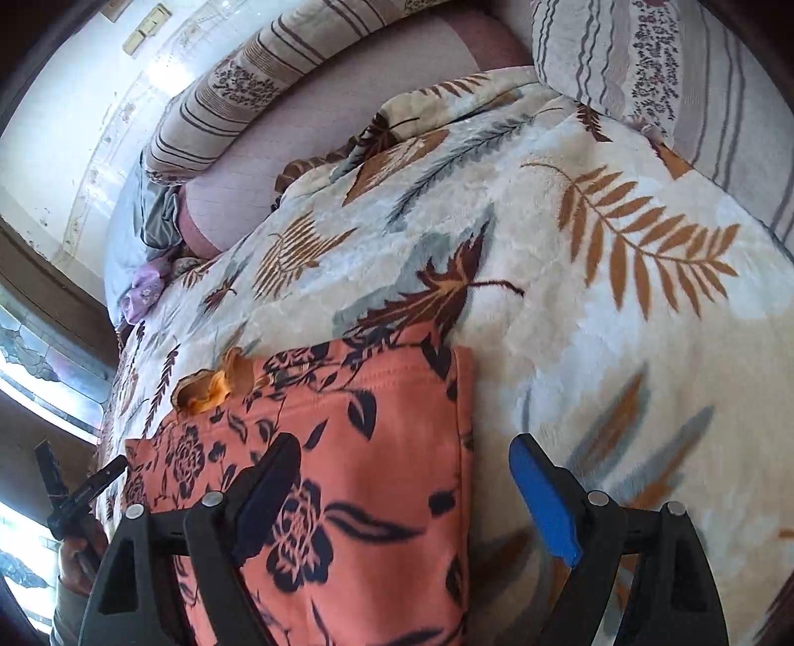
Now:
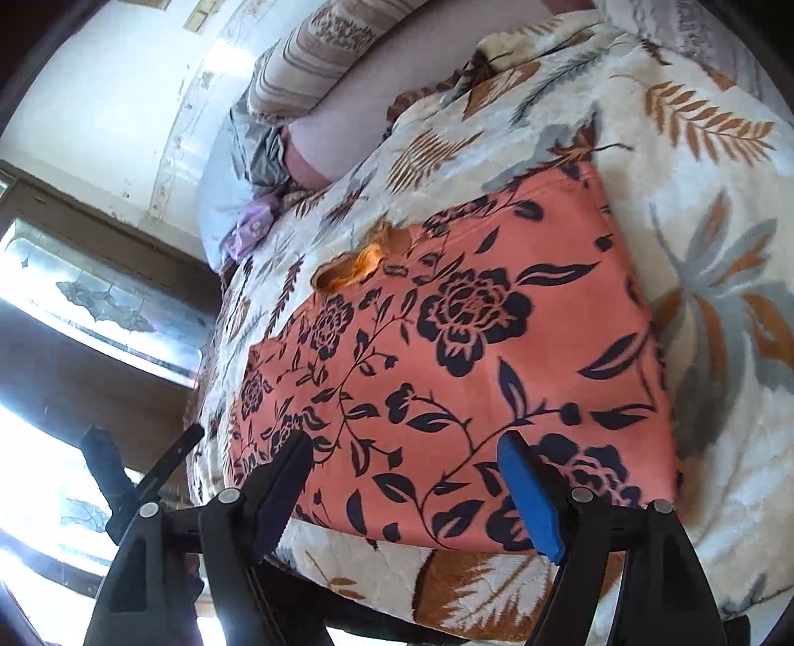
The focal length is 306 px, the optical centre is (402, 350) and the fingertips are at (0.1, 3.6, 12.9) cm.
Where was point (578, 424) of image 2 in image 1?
out of view
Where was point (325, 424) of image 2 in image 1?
[186, 573]
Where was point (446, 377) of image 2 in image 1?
[273, 586]
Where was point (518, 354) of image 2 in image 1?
[323, 602]
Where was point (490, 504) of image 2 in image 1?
out of view
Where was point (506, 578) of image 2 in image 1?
out of view
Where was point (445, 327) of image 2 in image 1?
[279, 540]
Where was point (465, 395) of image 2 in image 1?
[286, 610]
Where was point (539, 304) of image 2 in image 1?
[337, 558]
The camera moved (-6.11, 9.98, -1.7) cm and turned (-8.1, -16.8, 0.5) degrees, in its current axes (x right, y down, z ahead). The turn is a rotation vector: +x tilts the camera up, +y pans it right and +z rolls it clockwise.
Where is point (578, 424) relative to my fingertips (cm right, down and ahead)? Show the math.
Same point in image 1: out of view, so can't triangulate
Depth by eye ~ 11.6 cm
Right of the camera ~ 7.7 cm
Down from the camera ~ 3.3 cm
Offset = (right, down, depth) - fingertips = (7.7, 3.3, 11.6) - (0.1, 3.6, 12.9) = (7.6, -0.3, -1.3) cm
If I closed now, would that point be between the fingertips? no
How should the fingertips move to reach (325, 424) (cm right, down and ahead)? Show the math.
Same point in image 1: (186, 573)
Lens distortion: too large to triangulate
Depth by eye ~ 23.4 cm
Right of the camera ~ -6.2 cm
Down from the camera ~ 5.9 cm
Offset = (right, down, depth) - fingertips = (-6.2, 5.9, 23.4) - (0.1, 3.6, 12.9) = (-6.3, 2.3, 10.5) cm
If I closed now, would that point be between the fingertips? no
